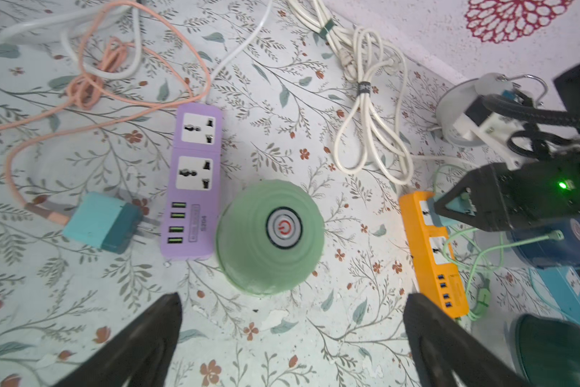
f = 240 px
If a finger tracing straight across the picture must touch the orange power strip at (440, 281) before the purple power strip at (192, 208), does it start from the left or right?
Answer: right
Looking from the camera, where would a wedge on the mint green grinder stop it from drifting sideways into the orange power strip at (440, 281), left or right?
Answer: right
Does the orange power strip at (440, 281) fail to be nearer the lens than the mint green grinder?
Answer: yes
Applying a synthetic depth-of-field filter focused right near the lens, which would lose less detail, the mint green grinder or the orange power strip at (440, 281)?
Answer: the mint green grinder
